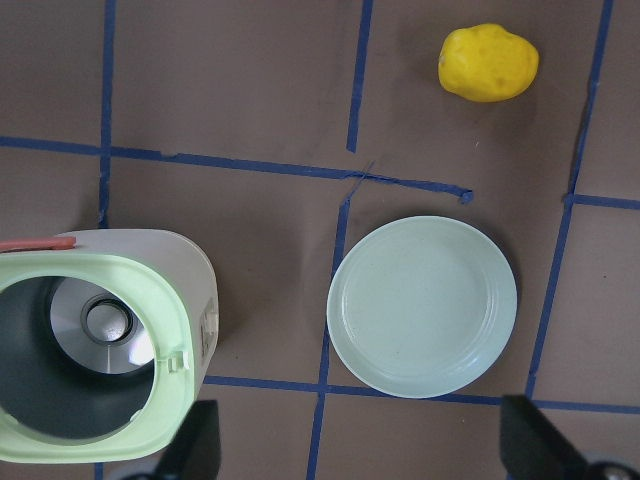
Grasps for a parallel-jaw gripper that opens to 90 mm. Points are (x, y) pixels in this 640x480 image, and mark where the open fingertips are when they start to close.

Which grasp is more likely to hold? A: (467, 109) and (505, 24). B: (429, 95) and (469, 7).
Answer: A

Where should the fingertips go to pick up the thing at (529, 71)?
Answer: [[465, 109], [500, 20]]

